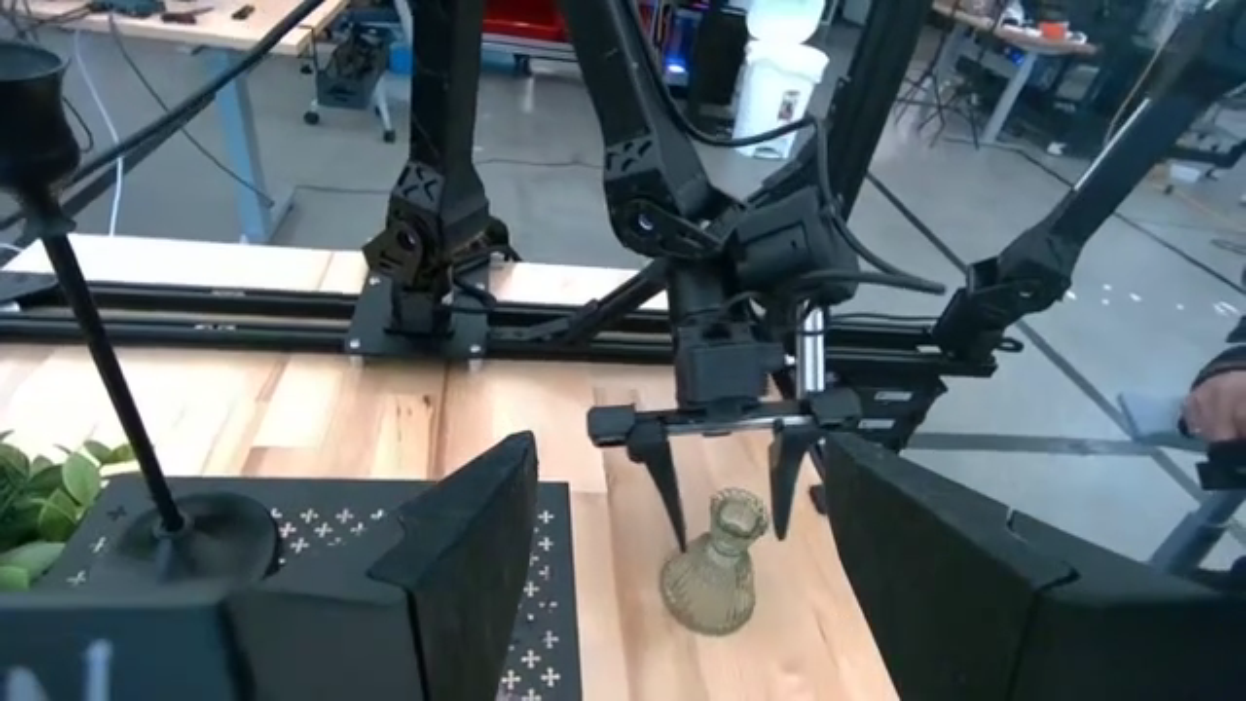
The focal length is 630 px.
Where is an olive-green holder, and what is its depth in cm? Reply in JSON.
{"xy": [711, 571], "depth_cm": 42.7}
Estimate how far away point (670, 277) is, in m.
0.445
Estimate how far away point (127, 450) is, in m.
0.356
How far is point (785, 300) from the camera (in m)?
0.418
